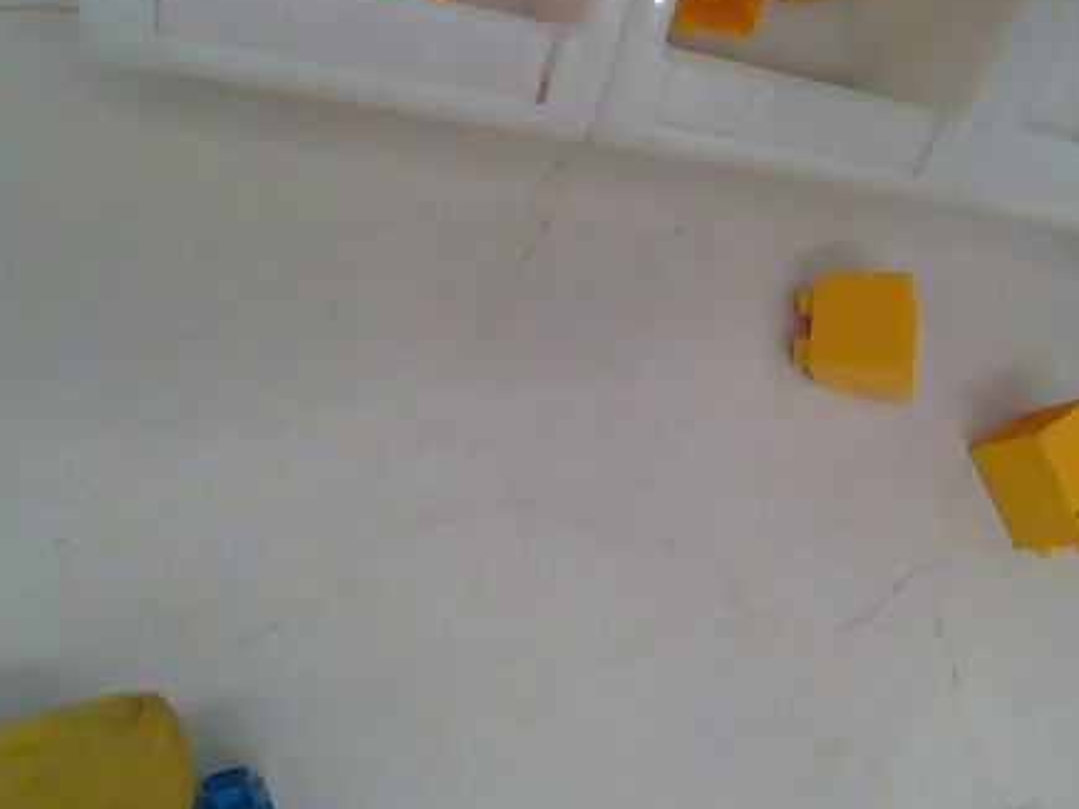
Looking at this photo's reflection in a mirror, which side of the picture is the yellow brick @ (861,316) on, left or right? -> left
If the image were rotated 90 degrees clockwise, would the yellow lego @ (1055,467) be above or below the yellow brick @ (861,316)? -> below
